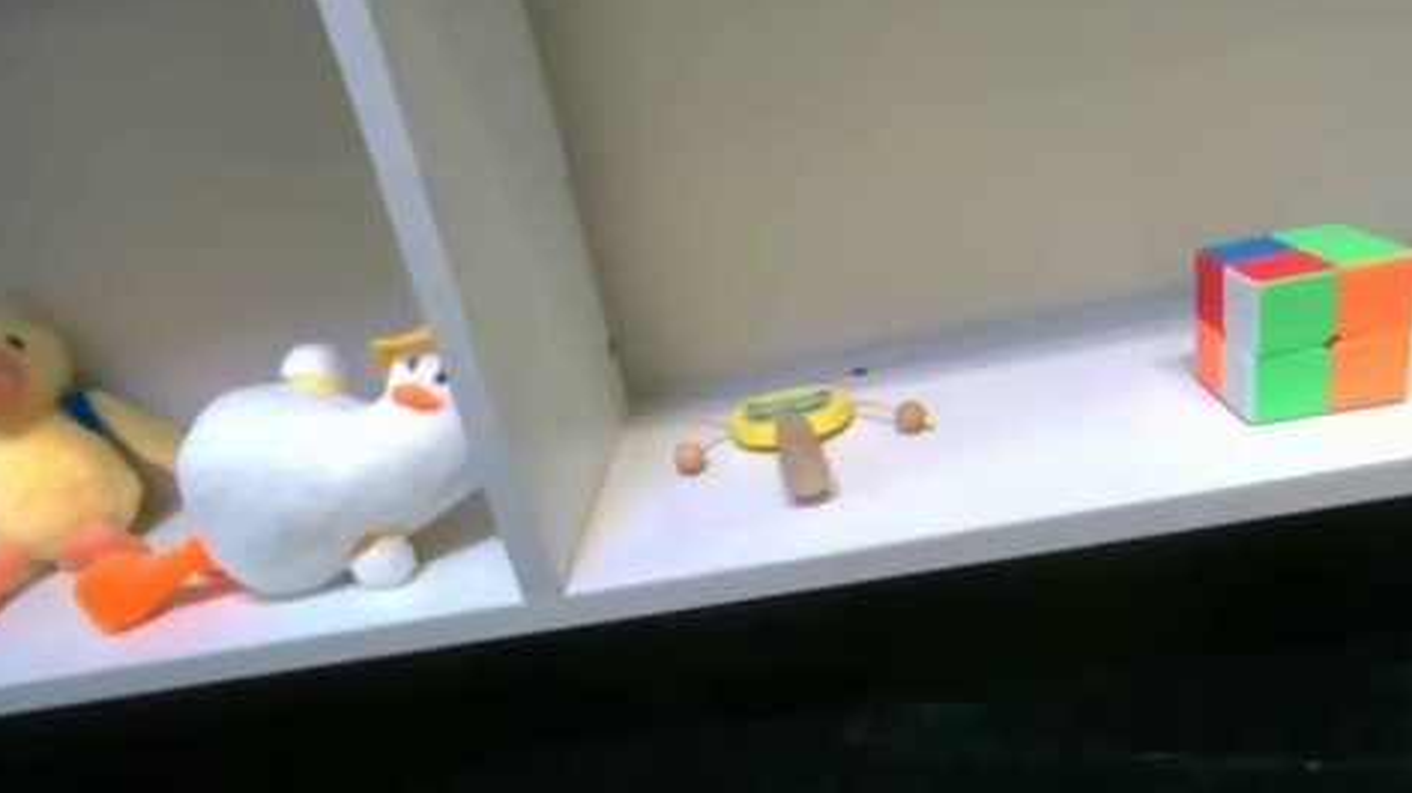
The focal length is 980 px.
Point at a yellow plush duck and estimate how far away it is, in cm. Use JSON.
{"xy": [10, 462], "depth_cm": 41.3}
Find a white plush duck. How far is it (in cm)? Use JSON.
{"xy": [318, 477], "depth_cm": 33.0}
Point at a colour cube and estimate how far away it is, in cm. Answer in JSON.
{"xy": [1308, 324], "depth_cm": 30.8}
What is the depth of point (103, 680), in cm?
34.2
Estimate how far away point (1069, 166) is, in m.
0.426
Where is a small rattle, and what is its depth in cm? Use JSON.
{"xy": [794, 438], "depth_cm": 37.1}
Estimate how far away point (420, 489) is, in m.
0.339
